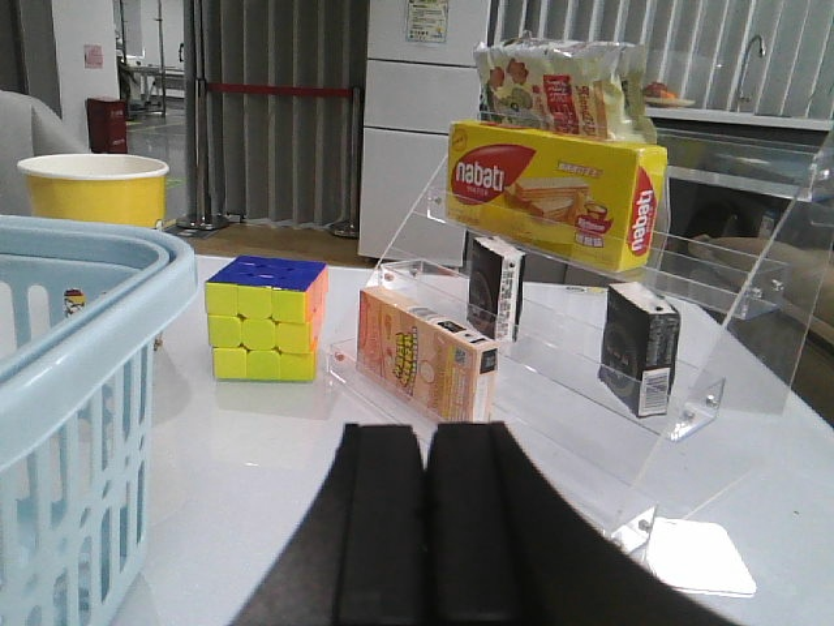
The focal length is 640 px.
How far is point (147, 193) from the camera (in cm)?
55.5
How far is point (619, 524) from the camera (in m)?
0.42
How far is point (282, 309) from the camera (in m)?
0.56
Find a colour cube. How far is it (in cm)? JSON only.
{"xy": [265, 303], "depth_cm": 55.5}
